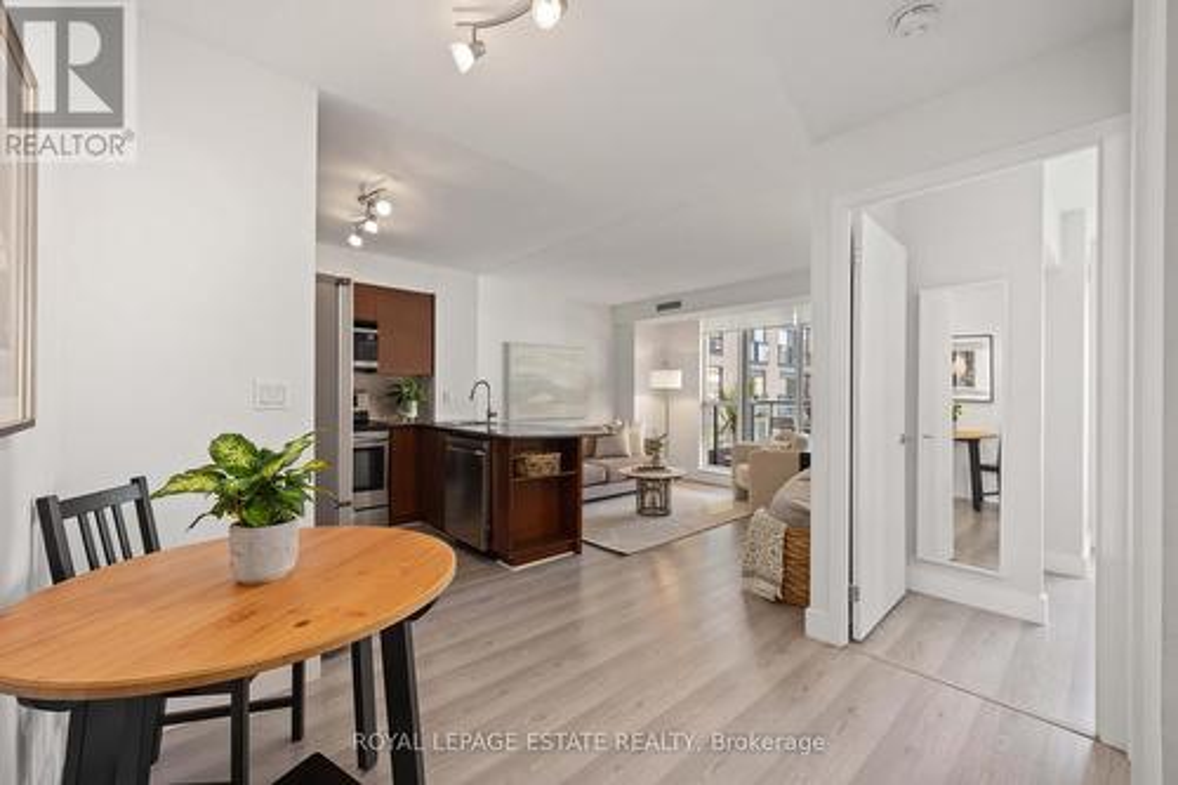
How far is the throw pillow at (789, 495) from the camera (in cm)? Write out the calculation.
Edge pixels: (804, 470), (804, 528)
Physical size ≈ 37.6 cm
Apparent size = 528 - 470 = 58 px
Focal length ≈ 500 px
Distance from the camera = focal length × physical size / apparent size = 500 × 37.6 / 58 = 324.1 cm
